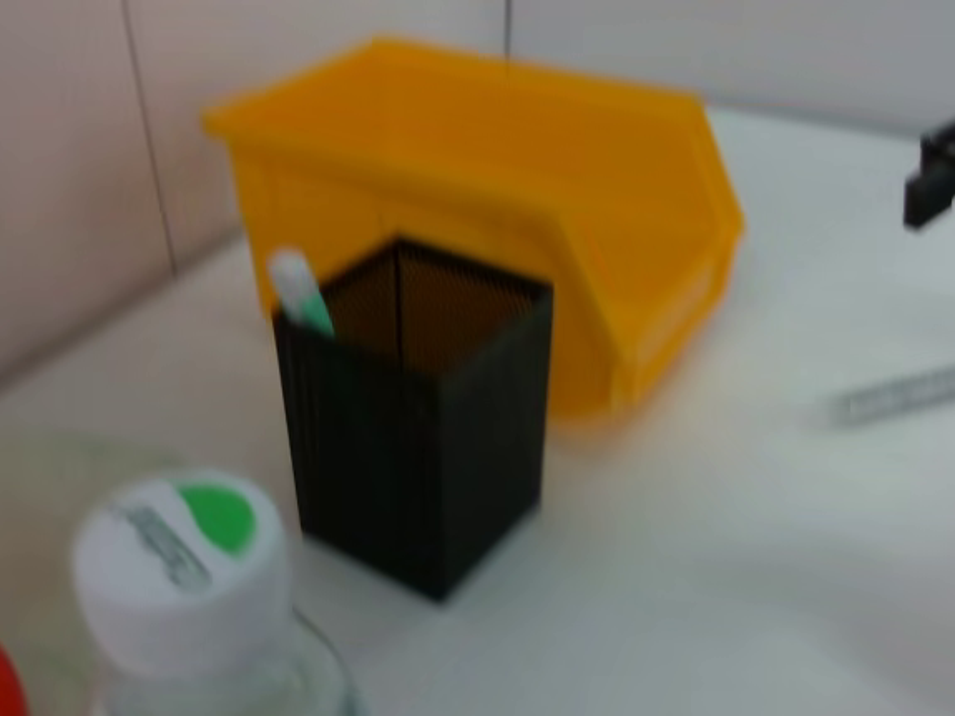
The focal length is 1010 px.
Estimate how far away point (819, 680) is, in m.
0.35
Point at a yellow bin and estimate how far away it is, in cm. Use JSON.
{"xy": [479, 200], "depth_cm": 39.9}
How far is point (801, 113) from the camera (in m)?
0.78
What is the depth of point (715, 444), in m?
0.46
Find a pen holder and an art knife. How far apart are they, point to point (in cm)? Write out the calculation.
Pen holder: at (421, 416), depth ≈ 32.4 cm
Art knife: at (917, 391), depth ≈ 47.0 cm
Gap across the image ≈ 22.2 cm
Depth gap = 47.0 − 32.4 = 14.6 cm
Total distance = √(gap across the image² + depth gap²) = √(22.2² + 14.6²) = 26.6 cm
